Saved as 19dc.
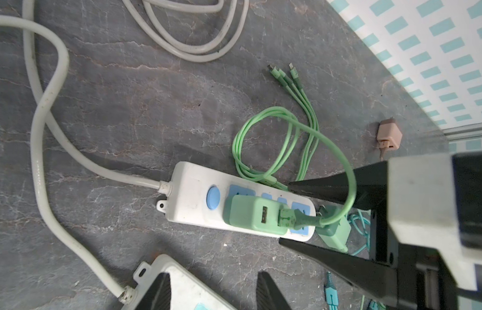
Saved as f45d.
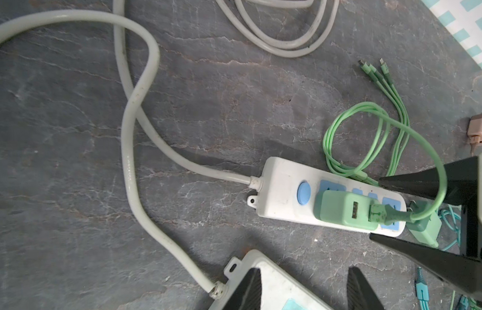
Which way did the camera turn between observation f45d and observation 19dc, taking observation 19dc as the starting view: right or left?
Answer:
Left.
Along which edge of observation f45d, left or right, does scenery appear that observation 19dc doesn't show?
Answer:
Left.
